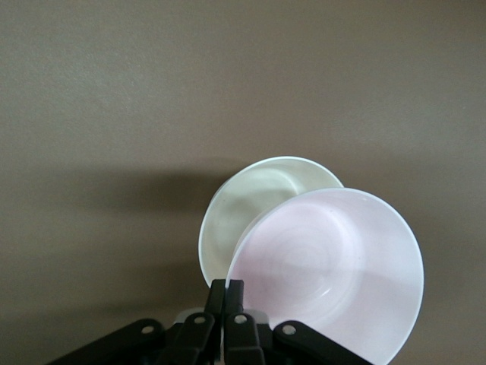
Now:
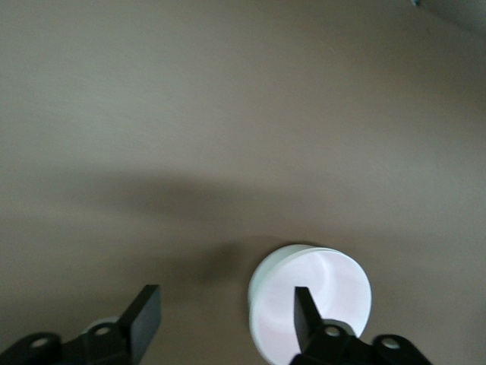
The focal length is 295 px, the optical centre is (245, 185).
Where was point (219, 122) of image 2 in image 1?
[122, 0]
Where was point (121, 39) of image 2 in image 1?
out of view
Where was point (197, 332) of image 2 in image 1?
[139, 297]
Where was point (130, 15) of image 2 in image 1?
out of view
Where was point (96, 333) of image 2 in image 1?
on the gripper
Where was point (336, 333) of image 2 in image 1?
on the gripper
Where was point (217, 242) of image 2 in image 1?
[148, 175]
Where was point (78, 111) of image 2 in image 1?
out of view
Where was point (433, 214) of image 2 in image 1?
[434, 125]
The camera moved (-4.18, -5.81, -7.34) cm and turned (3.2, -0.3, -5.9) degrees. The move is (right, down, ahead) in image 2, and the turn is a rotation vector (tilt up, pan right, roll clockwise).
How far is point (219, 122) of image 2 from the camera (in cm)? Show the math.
Match in image 1: (122, 0)
Lens distortion: small
Without the rotation = (122, 0) rotated by (-3.2, 0.3, 5.9) degrees = (146, 12)
Shift in y = 12 - 122 = -110 px
Pixels from centre = 12 - 185 = -173 px
Depth = (focal length * move down - pixels from centre * move ahead) / shift = (295 * (-5.81) - (-173) * (-7.34)) / (-110) = (-1713.95 - 1269.82) / (-110) = -2983.77 / (-110) = 27.1 cm
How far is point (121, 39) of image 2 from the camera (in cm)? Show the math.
Match in image 1: out of view, so can't triangulate
Depth by eye ~ 23.5 cm
